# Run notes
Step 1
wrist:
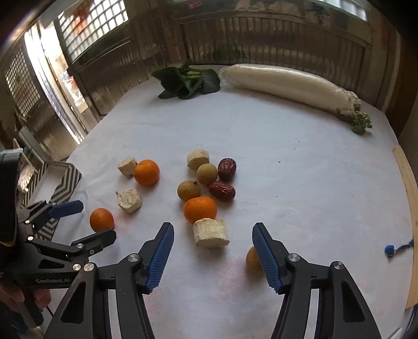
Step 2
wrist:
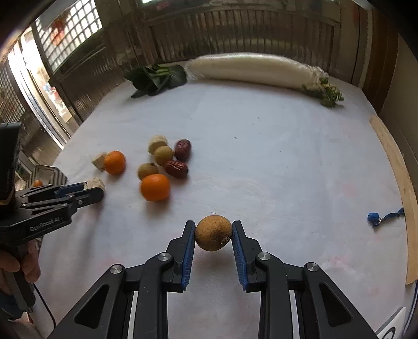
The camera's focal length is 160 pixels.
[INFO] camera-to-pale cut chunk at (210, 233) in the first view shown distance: 5 in
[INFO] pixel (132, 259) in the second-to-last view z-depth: 3 in
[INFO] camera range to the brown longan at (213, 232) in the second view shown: 4 in
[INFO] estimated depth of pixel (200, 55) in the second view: 17 in
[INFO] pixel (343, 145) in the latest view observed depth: 7 in
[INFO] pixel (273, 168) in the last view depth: 7 in
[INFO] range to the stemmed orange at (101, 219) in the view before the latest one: 6 in
